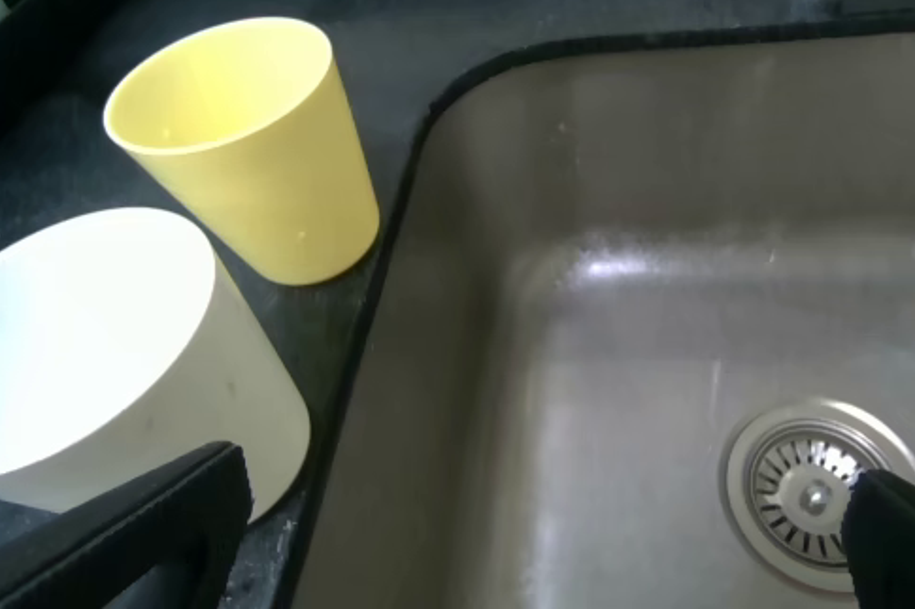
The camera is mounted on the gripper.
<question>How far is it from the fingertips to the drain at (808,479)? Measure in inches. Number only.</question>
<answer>13.1</answer>
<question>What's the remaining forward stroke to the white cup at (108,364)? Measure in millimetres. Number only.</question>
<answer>39</answer>
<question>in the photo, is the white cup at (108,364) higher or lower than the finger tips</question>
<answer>higher</answer>
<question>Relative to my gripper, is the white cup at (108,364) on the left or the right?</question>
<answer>left</answer>
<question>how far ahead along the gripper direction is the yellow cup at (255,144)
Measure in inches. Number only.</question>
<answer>4.7</answer>
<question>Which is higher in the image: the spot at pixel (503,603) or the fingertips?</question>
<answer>the fingertips</answer>
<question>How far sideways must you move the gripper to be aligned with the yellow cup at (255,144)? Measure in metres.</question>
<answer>left: 0.095</answer>
